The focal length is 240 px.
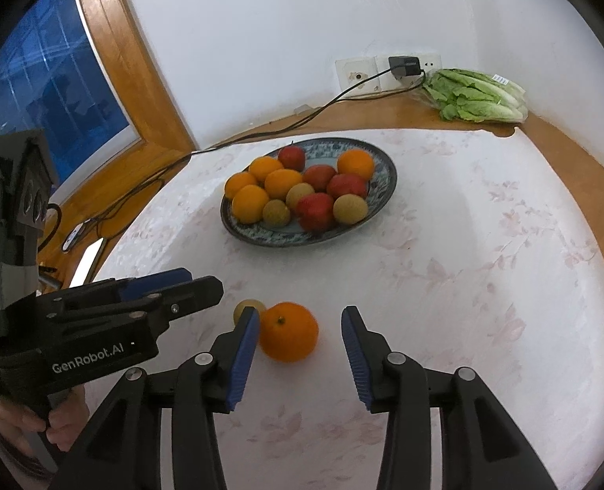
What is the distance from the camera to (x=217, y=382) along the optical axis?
2.69 inches

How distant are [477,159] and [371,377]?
0.885 ft

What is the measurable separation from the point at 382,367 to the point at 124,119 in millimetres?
689

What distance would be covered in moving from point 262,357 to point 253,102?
0.465 meters

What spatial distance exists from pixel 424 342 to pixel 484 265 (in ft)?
0.243

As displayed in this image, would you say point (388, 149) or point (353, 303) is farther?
point (388, 149)

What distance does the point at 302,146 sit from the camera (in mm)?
286

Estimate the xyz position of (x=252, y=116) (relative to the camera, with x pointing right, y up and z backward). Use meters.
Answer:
(-0.102, 0.267, -0.446)

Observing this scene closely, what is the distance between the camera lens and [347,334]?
10.5cm

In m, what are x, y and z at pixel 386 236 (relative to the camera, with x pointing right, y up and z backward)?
(0.066, 0.006, -0.181)

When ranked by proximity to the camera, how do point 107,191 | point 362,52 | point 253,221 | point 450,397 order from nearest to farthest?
point 450,397
point 253,221
point 362,52
point 107,191

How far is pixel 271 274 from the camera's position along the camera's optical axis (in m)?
0.185

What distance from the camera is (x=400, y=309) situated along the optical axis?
140 mm

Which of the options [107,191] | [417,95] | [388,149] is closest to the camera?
[388,149]

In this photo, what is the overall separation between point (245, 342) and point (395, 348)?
0.087 meters

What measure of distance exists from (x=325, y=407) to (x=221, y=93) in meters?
0.514

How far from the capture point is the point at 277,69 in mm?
385

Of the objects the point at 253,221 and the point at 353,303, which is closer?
the point at 353,303

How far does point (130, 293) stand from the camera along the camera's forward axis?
133 millimetres

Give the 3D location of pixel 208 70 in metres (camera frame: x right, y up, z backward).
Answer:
(-0.179, 0.338, -0.354)

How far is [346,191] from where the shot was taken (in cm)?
18.2

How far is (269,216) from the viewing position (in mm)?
202
